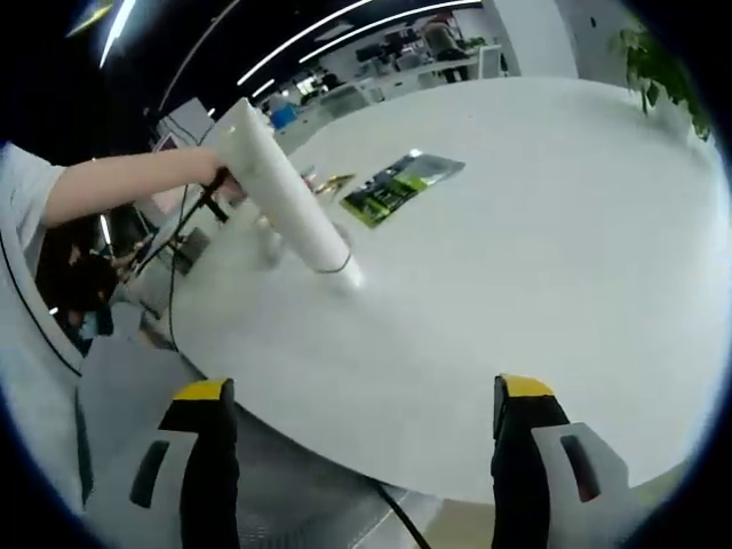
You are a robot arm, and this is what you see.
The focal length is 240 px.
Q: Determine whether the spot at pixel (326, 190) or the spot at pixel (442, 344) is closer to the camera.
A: spot at pixel (442, 344)
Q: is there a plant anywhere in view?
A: Yes, there's a green leafy plant at the upper right.
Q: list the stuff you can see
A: A white table, a long white cylinder, a green and black shiny packet, a leafy plant, a person's arm, cables, office desks in the background and two gripper jaws.
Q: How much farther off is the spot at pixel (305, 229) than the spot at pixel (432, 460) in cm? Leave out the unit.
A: 6.8
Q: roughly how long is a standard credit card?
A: A standard credit card is about 8.6 cm long.
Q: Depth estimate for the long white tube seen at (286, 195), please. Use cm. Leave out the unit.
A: 15.7
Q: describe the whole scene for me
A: A fisheye view looks across a white table in an office, with two black and grey gripper jaws with yellow tips in the foreground. Someone's arm reaches in from the left by a white cylinder tilted over the table, and a shiny green and black packet lies behind it. Desks, a person and strip lights are in the background.
